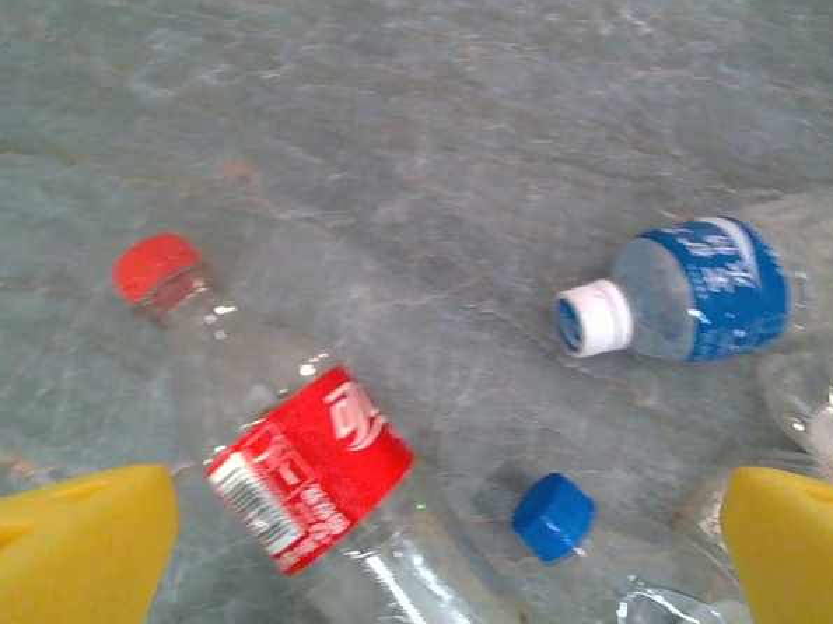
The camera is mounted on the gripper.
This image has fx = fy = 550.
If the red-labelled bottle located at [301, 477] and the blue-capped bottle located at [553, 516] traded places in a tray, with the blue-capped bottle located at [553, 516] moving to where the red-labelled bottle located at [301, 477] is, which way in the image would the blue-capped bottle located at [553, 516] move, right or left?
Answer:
left
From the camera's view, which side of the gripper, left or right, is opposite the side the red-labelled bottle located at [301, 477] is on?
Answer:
right
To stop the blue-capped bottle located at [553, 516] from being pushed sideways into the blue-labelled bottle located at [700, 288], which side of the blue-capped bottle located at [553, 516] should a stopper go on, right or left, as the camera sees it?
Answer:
right
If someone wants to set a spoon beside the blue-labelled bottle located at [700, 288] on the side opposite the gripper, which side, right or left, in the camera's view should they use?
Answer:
right
